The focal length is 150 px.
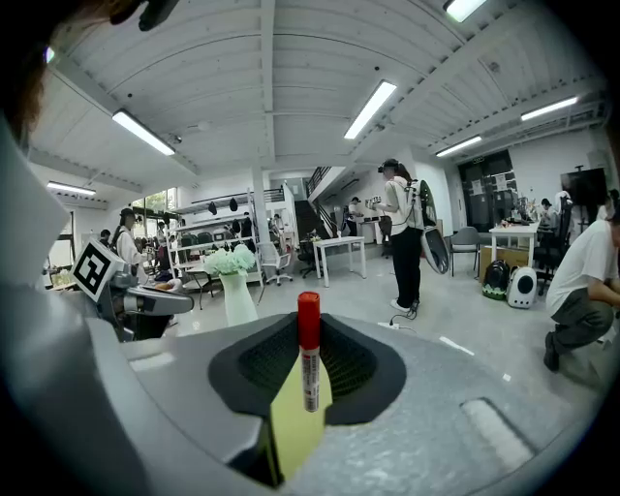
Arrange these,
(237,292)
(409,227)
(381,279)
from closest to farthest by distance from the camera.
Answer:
(237,292) → (409,227) → (381,279)

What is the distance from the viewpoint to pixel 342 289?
2.22 meters

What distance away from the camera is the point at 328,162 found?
3.37m

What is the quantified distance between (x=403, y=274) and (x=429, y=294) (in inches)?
25.96

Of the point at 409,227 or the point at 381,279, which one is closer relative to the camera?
the point at 409,227

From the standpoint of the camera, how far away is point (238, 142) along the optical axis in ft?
7.51

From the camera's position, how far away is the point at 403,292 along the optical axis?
1374mm

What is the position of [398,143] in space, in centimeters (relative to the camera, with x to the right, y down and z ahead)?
(206.7, -239.7, 275.2)

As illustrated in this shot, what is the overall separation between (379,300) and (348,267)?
156.1 centimetres

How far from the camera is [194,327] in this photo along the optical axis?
1.39m

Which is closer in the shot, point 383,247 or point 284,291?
point 284,291

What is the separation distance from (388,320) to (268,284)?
7.391 ft

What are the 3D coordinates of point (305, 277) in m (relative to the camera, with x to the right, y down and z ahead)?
(-0.115, 0.673, 2.982)

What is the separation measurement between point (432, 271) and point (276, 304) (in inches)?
105.56

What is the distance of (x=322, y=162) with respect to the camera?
3.34 metres

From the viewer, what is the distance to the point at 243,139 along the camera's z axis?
2234 millimetres

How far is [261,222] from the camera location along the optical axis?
3142 millimetres
